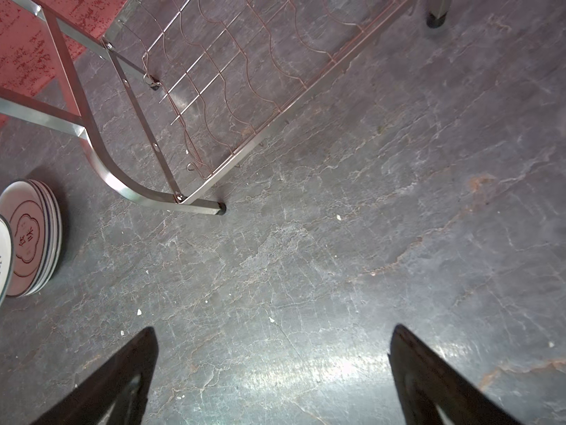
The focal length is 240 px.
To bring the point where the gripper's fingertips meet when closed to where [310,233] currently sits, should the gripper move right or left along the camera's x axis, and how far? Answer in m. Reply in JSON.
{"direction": "right", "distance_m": 0.036}

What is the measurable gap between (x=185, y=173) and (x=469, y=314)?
1.192 ft

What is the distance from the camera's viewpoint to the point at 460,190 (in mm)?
238

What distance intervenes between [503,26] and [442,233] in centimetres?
19.1

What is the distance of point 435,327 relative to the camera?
0.784 ft

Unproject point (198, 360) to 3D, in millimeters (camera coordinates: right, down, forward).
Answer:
(-116, 186, 319)

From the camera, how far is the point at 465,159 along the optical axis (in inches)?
9.37

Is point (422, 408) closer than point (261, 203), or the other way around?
point (422, 408)

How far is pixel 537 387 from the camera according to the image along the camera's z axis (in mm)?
215

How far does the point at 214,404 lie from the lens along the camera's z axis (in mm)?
308

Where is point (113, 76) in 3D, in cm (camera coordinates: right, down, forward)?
(-30.8, -22.9, 40.8)

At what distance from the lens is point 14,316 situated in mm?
460

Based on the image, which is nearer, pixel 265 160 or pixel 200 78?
pixel 265 160

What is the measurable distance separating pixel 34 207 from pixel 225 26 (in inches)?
17.94

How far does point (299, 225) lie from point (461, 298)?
0.168 metres

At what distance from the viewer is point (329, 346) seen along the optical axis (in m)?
0.268

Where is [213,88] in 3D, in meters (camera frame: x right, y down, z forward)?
(-0.102, -0.167, 0.336)

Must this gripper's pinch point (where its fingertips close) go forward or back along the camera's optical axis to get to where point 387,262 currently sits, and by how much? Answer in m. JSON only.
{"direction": "forward", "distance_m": 0.159}

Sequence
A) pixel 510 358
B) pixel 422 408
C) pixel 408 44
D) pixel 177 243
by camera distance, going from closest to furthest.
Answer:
1. pixel 422 408
2. pixel 510 358
3. pixel 408 44
4. pixel 177 243

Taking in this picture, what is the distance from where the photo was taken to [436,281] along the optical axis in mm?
241

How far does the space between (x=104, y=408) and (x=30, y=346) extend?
606 millimetres

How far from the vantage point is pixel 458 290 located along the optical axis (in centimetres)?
23.5

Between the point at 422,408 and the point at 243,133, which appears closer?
the point at 422,408

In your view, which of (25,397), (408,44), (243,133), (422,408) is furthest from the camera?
(25,397)

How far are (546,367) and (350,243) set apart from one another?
7.06 inches

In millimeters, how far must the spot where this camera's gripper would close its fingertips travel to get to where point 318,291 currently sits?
187

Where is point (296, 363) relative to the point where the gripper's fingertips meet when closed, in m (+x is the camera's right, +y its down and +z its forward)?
(0.020, 0.113, 0.182)
